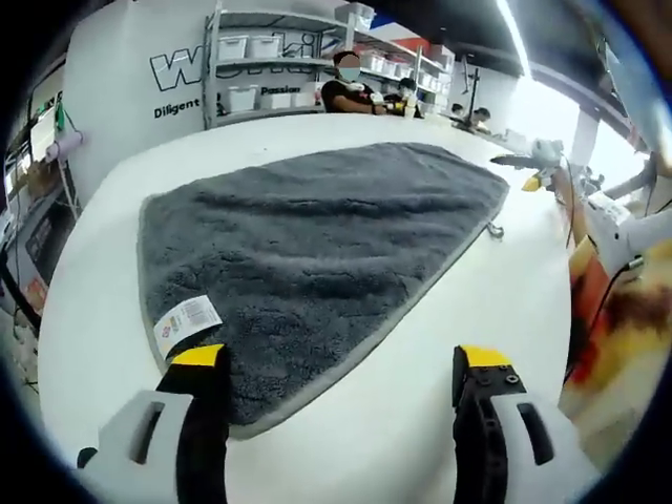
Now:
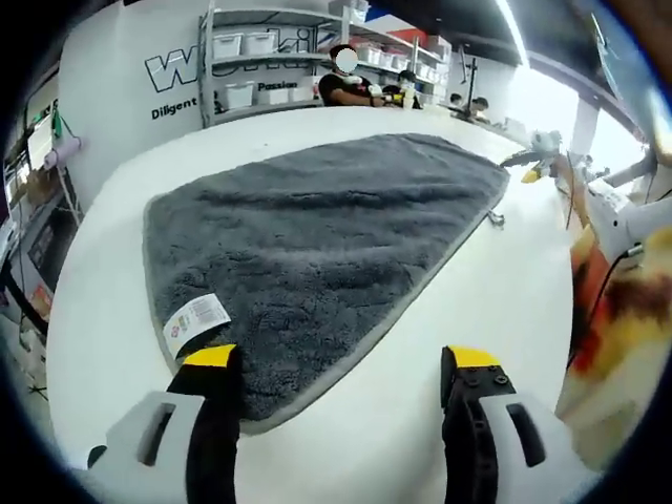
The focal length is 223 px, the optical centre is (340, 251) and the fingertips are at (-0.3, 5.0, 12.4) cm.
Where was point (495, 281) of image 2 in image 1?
[493, 295]
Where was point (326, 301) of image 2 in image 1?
[318, 309]
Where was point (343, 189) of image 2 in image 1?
[342, 197]
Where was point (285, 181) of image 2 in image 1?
[282, 186]
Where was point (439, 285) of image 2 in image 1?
[436, 295]
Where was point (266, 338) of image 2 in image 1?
[256, 342]
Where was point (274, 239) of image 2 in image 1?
[269, 245]
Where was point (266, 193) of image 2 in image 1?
[262, 198]
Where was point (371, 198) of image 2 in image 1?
[369, 208]
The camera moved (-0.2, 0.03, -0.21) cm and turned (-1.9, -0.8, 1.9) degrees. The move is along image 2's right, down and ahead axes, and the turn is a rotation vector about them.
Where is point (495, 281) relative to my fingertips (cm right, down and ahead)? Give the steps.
Same point in image 1: (493, 295)
Lens distortion: too large to triangulate
Depth by eye ≈ 16.9 cm
Right of the camera ≈ 14.4 cm
Down from the camera ≈ 2.8 cm
Offset = (right, down, depth) - fingertips = (14.4, 2.8, 16.9) - (-0.3, 5.0, 12.4) = (14.7, -2.2, 4.5) cm
Would closing now pinch that exact spot? no
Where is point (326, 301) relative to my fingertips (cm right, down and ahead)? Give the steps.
Same point in image 1: (318, 309)
Lens distortion: small
Without the rotation = (318, 309) rotated by (1.9, 0.8, -1.9) degrees = (323, 302)
Disparity in x = 323 - 326 = -3 px, too small to triangulate
Depth by eye ≈ 15.0 cm
Right of the camera = (x - centre x) × depth / focal length = (326 - 340) × 15.0 / 223 = -0.9 cm
Down from the camera = (y - centre y) × depth / focal length = (301 - 251) × 15.0 / 223 = 3.4 cm
Offset = (right, down, depth) - fingertips = (-0.9, 3.4, 15.0) - (-0.3, 5.0, 12.4) = (-0.6, -1.6, 2.6) cm
Would closing now pinch that exact spot? no
